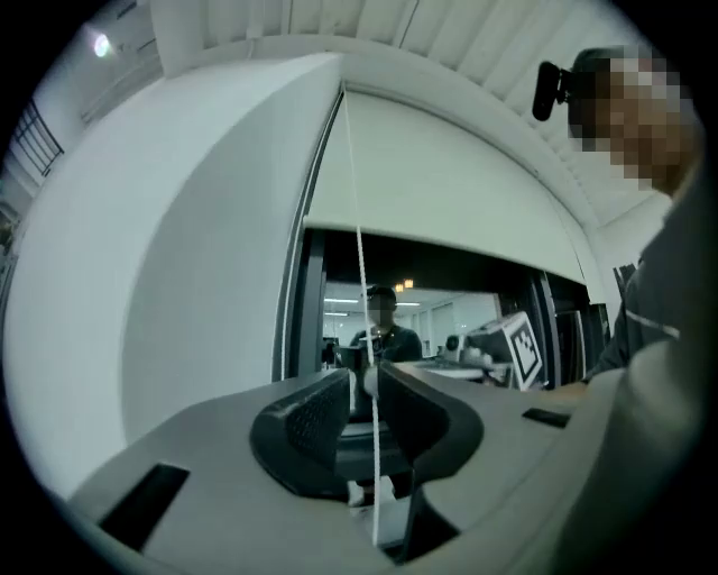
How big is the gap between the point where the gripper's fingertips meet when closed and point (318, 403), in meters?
0.051

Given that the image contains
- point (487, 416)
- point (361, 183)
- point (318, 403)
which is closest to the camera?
point (487, 416)

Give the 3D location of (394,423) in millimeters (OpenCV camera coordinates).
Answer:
(21, 84, 84)

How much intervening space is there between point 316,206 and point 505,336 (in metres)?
0.348

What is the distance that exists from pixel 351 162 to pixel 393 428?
1.605ft

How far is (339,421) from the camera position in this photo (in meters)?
0.085

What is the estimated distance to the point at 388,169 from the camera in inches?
15.20

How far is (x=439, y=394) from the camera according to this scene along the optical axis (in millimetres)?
63

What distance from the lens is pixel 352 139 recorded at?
0.410m

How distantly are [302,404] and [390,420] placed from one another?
0.064 m

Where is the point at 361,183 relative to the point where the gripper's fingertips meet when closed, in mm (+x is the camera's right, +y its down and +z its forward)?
(-3, -282, 237)

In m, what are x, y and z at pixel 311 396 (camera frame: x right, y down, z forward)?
(-0.021, 0.048, 0.063)

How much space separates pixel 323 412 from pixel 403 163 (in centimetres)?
54.8

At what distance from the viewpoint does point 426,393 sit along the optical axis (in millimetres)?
66

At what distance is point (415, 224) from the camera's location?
33.7cm

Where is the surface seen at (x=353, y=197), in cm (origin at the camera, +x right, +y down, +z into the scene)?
(-1.1, -18.4, 32.9)

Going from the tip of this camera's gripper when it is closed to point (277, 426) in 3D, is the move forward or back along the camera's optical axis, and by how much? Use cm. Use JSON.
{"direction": "back", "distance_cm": 6.5}

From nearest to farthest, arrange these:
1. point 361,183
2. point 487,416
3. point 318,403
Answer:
1. point 487,416
2. point 318,403
3. point 361,183

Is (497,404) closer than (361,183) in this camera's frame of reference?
Yes

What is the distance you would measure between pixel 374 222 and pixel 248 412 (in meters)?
0.324

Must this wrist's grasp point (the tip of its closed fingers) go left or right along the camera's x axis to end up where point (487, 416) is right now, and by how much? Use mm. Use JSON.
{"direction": "right", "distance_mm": 38}

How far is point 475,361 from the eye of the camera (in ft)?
0.456

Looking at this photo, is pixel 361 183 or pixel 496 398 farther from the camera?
pixel 361 183

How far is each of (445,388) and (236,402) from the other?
93 millimetres

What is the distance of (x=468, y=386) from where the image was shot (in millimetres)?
65

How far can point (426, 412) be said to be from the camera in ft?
0.200
